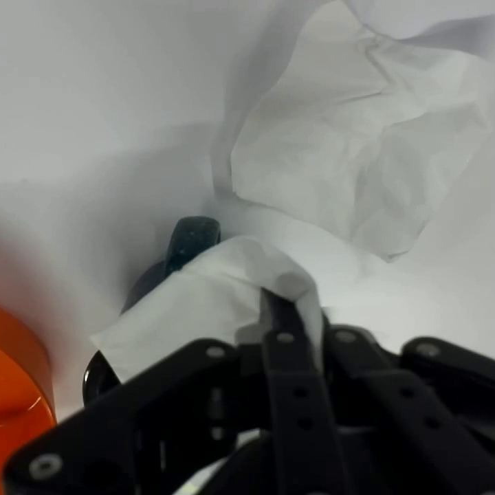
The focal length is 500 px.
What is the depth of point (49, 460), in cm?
8.6
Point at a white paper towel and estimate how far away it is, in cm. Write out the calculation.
Location: (366, 131)
Opposite edges: (271, 89), (461, 170)
Apparent span = √((461 - 271)² + (170 - 89)²) = 207 px
Physical span ≈ 11.9 cm
Distance from the camera = focal length × physical span / apparent span = 500 × 11.9 / 207 = 28.7 cm
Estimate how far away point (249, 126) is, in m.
0.294
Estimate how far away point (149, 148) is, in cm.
30.6
